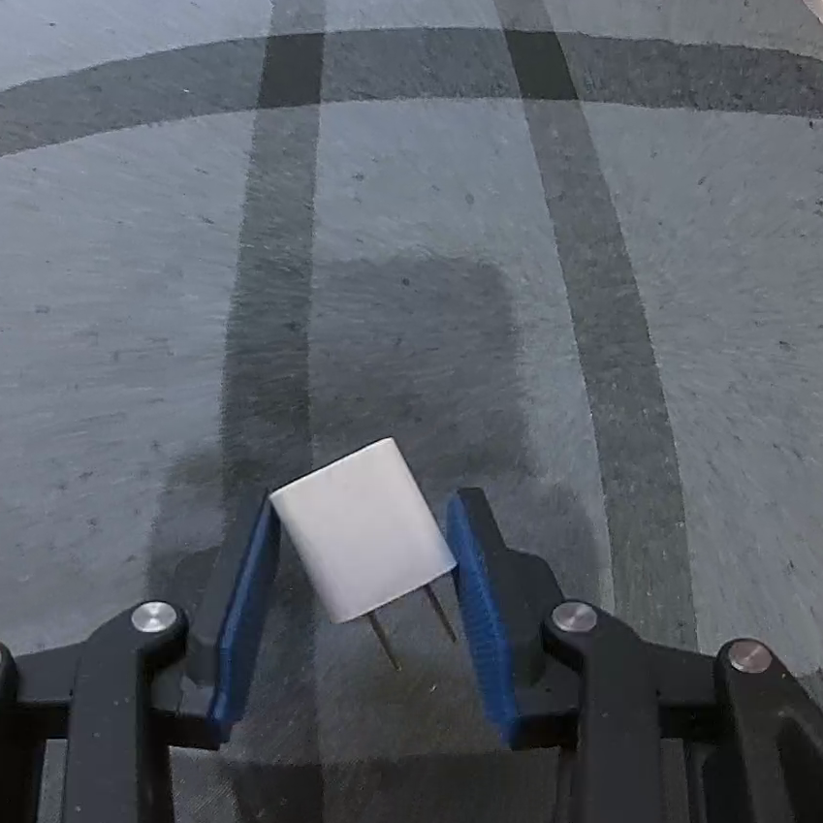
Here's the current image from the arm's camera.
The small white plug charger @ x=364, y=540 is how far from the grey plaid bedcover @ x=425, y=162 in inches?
6.4
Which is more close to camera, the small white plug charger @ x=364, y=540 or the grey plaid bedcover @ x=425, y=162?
small white plug charger
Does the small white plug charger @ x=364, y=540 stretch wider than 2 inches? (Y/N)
N.
